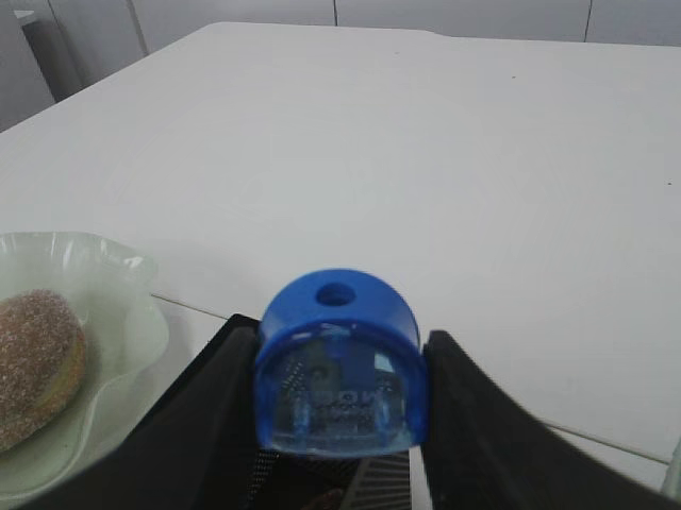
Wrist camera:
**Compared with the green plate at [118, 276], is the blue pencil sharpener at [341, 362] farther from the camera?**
no

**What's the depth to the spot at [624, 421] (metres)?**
0.267 m

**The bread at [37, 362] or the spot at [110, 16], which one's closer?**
the bread at [37, 362]

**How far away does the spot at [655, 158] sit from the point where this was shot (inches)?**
18.0 in

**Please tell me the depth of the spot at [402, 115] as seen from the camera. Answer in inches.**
23.0 in

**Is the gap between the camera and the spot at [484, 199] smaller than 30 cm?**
no

